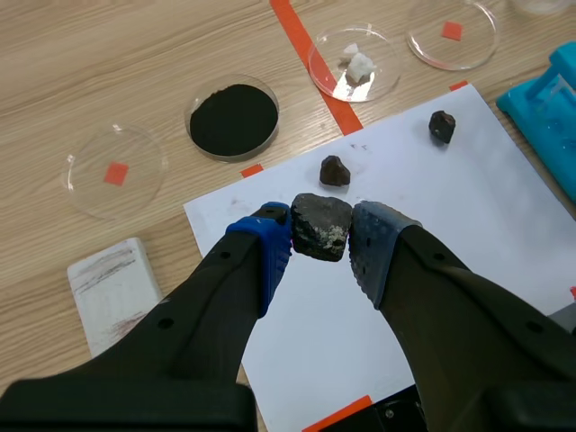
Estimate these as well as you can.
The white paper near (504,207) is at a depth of 0.30 m.
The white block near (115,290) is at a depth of 0.28 m.
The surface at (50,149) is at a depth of 0.33 m.
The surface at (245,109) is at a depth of 0.34 m.
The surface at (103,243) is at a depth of 0.30 m.
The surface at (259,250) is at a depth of 0.12 m.
